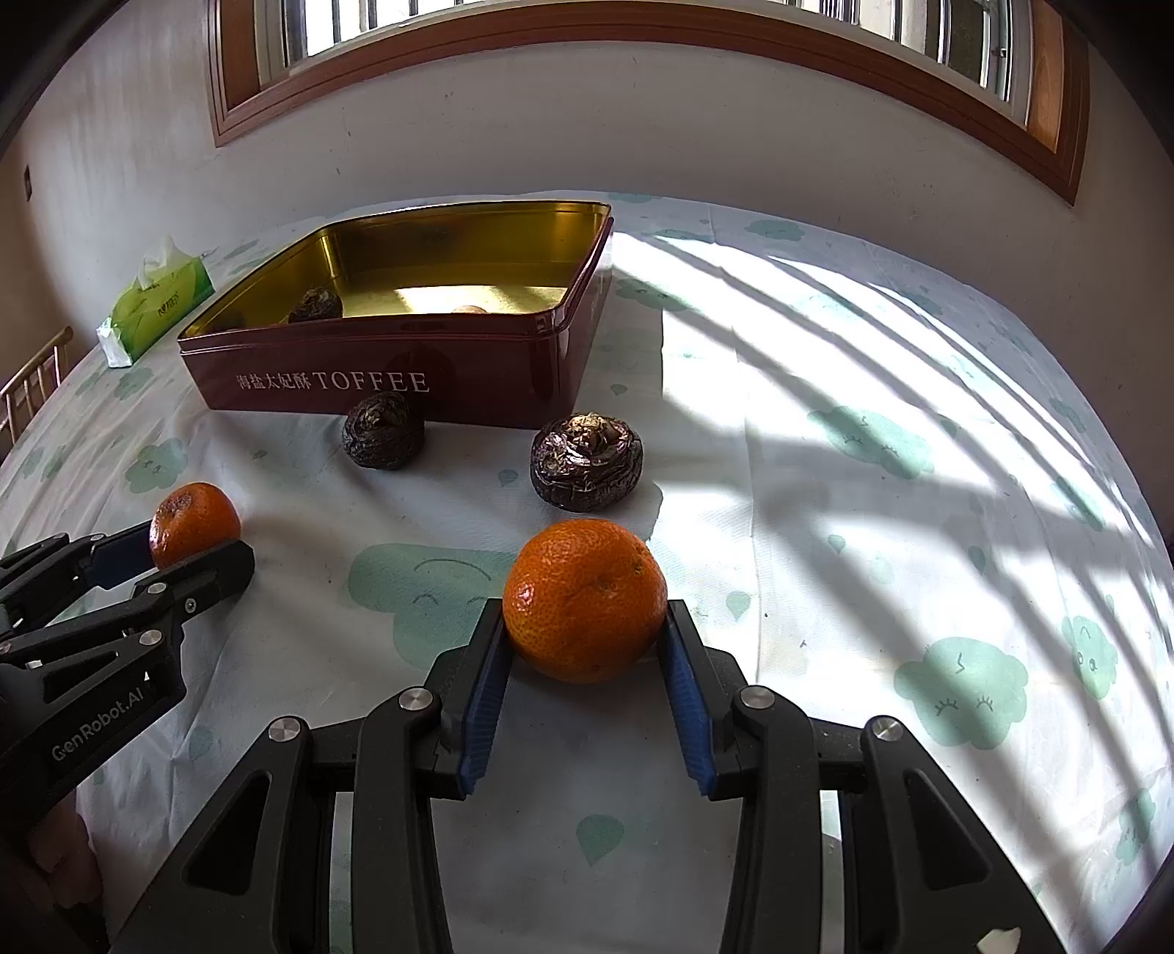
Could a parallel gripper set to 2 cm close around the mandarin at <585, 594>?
No

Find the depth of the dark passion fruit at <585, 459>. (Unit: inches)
Approx. 5.6 in

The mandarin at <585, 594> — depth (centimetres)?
Approx. 9.8 cm

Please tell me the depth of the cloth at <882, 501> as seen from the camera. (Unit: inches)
Approx. 6.1 in

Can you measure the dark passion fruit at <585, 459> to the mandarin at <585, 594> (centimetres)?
Approx. 5.5 cm

